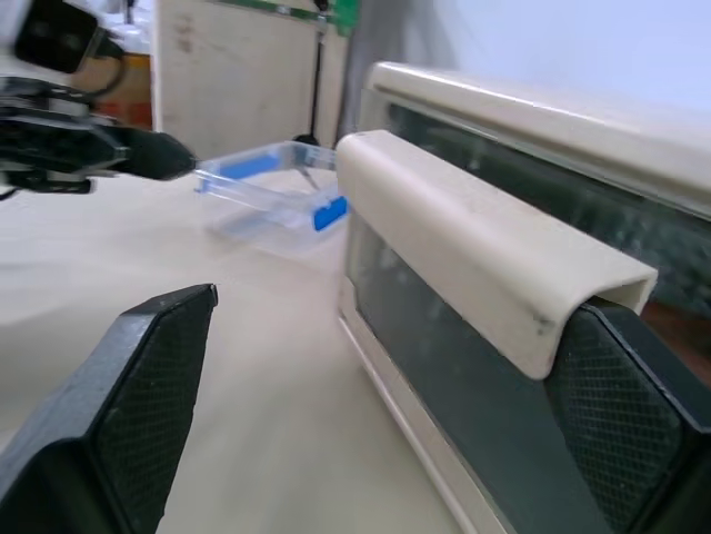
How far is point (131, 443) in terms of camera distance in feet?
0.203

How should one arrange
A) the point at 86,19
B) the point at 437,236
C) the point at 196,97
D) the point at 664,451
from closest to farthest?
the point at 664,451 → the point at 437,236 → the point at 86,19 → the point at 196,97

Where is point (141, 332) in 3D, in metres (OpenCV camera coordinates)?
(-0.033, 0.011, 0.070)

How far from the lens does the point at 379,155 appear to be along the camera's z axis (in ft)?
0.535

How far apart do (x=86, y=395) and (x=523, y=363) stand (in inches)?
3.11

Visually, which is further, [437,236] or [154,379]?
[437,236]

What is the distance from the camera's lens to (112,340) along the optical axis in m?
0.069

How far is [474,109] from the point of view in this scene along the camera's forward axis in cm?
17.9

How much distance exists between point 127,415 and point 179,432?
1.9 cm

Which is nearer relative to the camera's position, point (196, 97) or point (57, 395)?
point (57, 395)

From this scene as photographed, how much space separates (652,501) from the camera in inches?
2.39

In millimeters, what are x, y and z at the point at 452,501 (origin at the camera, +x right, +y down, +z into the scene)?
(49, 112, 207)

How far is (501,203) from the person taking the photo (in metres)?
0.124

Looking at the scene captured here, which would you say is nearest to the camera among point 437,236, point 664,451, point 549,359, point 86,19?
point 664,451

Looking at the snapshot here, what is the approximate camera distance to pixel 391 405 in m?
0.252

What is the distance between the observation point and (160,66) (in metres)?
0.884

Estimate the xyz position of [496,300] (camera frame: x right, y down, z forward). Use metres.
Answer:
(0.032, 0.008, 0.097)

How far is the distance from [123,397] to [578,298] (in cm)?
7.7

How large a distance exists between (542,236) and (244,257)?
0.382 meters

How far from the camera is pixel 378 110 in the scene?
254mm

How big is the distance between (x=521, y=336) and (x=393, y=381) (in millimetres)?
171

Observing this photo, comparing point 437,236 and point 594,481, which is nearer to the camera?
point 594,481

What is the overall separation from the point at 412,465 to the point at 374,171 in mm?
174
